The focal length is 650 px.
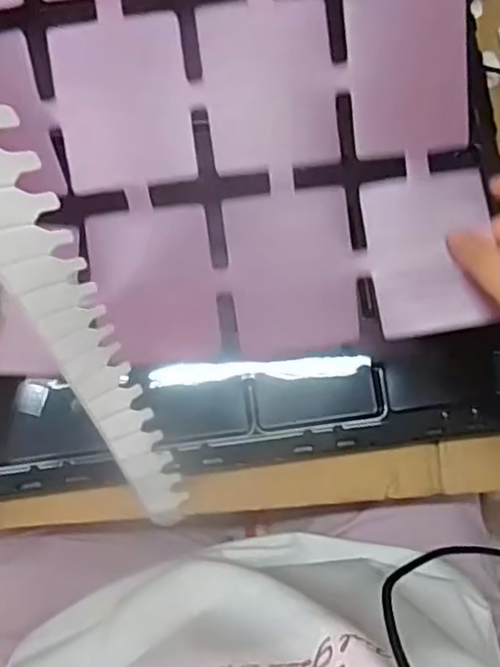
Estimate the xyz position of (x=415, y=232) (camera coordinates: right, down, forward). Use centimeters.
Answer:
(9.7, -5.9, 38.0)

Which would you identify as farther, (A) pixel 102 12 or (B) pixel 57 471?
(B) pixel 57 471

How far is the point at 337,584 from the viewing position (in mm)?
478

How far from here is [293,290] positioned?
0.38 m

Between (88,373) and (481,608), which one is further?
(481,608)

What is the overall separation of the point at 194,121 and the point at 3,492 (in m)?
0.25

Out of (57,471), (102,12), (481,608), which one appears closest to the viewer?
(102,12)

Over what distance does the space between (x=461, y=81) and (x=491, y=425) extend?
21.0cm

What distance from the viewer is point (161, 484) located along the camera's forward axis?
0.40 metres

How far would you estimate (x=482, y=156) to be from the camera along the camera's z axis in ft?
1.42

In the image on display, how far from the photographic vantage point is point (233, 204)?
1.216 feet

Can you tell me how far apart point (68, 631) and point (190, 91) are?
15.76 inches

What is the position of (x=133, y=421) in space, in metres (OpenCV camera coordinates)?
(-0.064, 0.048, 0.360)

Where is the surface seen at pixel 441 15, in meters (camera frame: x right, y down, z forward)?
(0.109, -0.180, 0.366)

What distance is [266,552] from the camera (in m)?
0.52

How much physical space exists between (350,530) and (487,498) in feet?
1.68

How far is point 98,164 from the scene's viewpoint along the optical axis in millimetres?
364

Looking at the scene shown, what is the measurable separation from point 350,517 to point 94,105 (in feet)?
1.22

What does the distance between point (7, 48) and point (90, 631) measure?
1.309 feet

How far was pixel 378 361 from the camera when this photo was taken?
16.23 inches

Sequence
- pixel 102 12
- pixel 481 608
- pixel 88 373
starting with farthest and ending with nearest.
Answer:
1. pixel 481 608
2. pixel 102 12
3. pixel 88 373

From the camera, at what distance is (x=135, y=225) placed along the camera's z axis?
373 millimetres

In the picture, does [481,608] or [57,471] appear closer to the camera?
[57,471]
